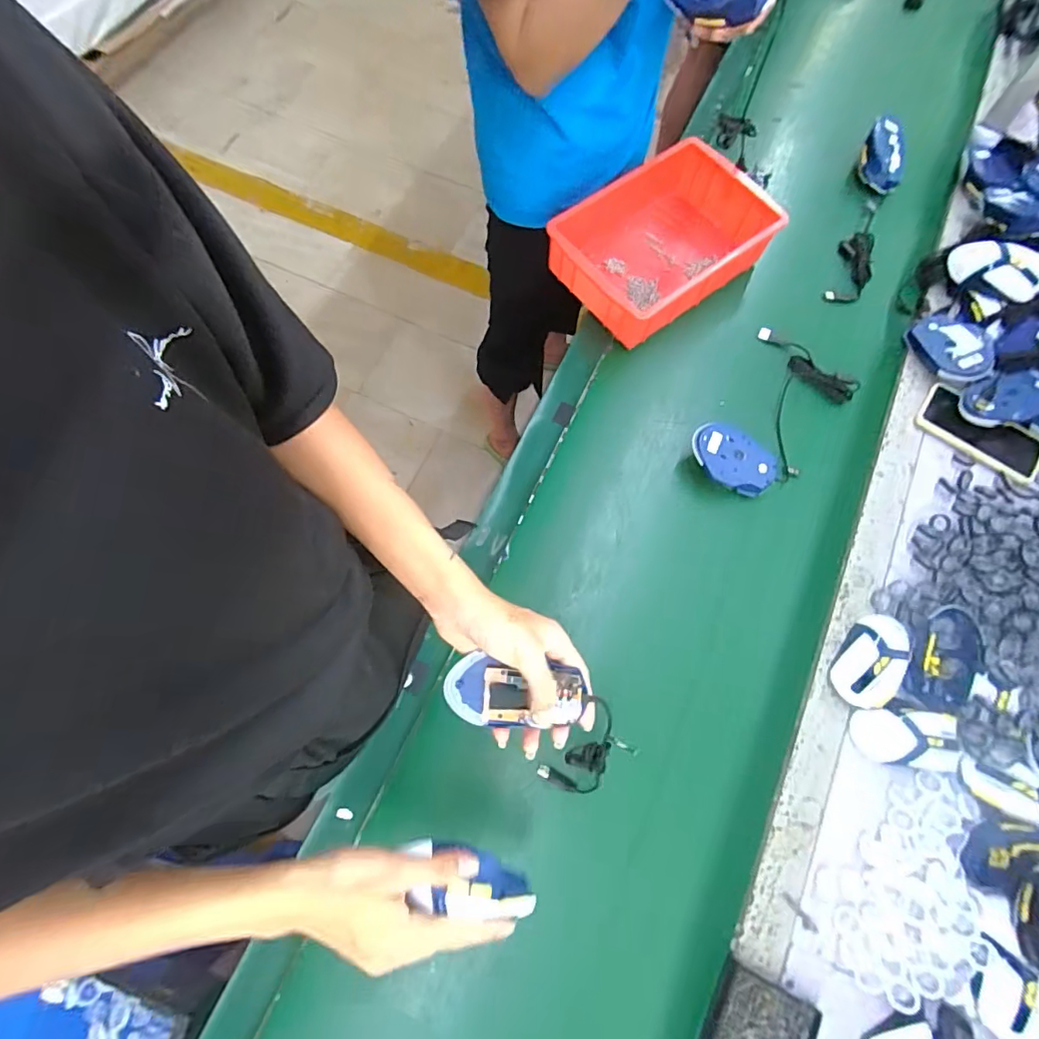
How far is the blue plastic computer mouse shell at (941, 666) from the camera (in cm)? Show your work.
Opposite edges: (944, 607), (944, 713)
Physical span: about 12.4 cm
Span in pixels = 713 - 607 = 106 px
Focal length: about 520 px
Depth = focal length * physical span / span in pixels = 520 * 12.4 / 106 = 60.8 cm
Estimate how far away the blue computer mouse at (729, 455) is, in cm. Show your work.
Opposite edges: (691, 439), (774, 482)
Physical span: about 12.3 cm
Span in pixels = sqrt((774 - 691)^2 + (482 - 439)^2) = 93 px
Depth = focal length * physical span / span in pixels = 520 * 12.3 / 93 = 68.8 cm
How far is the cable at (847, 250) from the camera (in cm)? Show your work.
Opposite edges: (875, 197), (840, 304)
Physical span: about 17.7 cm
Span in pixels = sqrt((875 - 840)^2 + (304 - 197)^2) = 113 px
Depth = focal length * physical span / span in pixels = 520 * 17.7 / 113 = 81.5 cm
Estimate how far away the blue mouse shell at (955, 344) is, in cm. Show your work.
Opposite edges: (906, 342), (994, 342)
Physical span: about 12.4 cm
Span in pixels = 994 - 906 = 88 px
Depth = focal length * physical span / span in pixels = 520 * 12.4 / 88 = 73.3 cm
